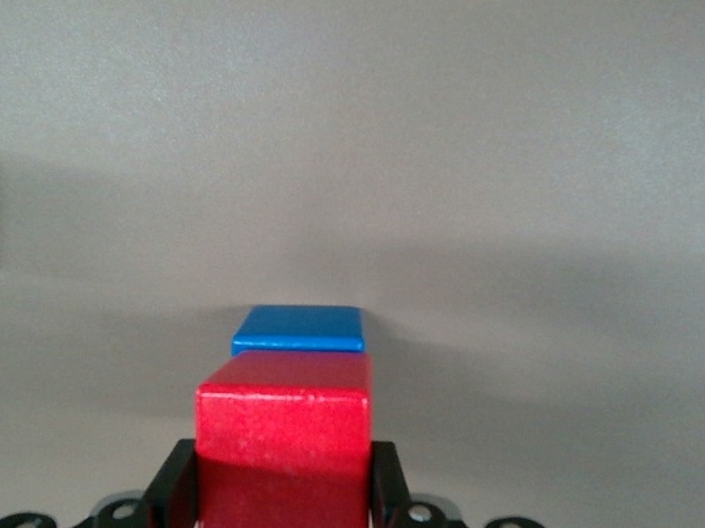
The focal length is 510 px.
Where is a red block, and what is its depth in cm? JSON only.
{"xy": [283, 440], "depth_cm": 14.4}
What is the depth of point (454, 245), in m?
0.226
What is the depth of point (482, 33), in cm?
20.6
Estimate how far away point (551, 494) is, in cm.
25.0
